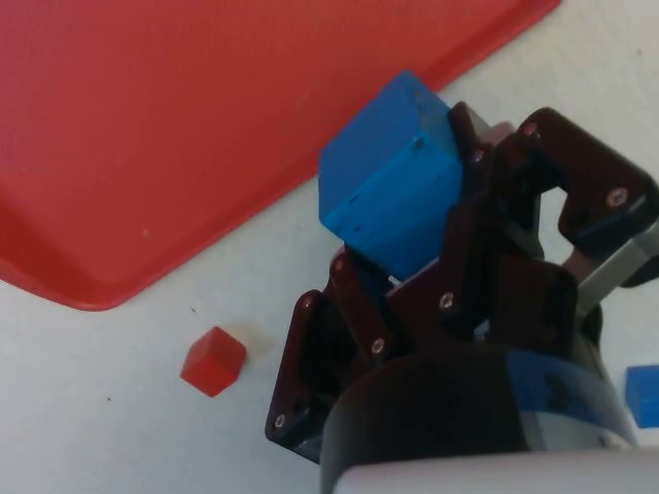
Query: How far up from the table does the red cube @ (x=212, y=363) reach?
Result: 3 cm
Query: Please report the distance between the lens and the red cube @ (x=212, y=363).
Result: 40 cm
